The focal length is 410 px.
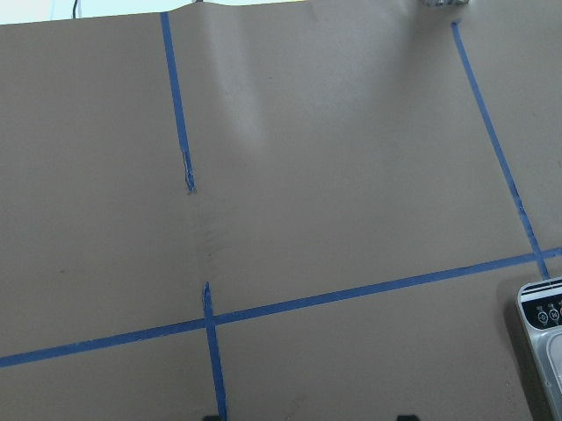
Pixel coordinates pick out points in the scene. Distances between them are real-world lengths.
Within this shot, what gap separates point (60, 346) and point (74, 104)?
277 mm

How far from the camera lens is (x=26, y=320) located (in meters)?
0.417

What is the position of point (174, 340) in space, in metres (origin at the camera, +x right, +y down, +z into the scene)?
(-0.112, 0.134, 0.427)

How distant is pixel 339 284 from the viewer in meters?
0.462

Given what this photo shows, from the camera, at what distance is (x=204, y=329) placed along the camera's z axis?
433mm

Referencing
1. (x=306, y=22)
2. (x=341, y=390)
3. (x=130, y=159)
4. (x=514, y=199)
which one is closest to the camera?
(x=341, y=390)

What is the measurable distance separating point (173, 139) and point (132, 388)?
27.9cm

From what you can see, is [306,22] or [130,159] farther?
[306,22]

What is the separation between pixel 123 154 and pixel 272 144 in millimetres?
177

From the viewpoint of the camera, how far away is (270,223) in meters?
0.474

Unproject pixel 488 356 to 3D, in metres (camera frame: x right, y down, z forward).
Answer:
(0.232, 0.161, 0.457)

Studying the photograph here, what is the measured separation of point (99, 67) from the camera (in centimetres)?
50.7

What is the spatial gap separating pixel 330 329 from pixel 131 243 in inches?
9.39

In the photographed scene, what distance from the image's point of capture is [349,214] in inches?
19.20

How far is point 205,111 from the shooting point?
19.93 inches

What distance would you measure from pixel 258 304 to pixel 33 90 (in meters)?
0.371

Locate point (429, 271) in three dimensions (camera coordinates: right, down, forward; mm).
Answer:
(174, 69, 478)

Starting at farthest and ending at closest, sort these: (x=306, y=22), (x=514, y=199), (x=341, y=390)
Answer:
(x=306, y=22)
(x=514, y=199)
(x=341, y=390)

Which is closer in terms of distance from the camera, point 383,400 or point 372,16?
point 383,400

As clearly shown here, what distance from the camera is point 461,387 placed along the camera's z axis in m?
0.444

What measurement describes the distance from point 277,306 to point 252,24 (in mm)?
374

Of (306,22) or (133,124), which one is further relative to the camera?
(306,22)

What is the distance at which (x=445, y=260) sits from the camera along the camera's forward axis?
484 millimetres
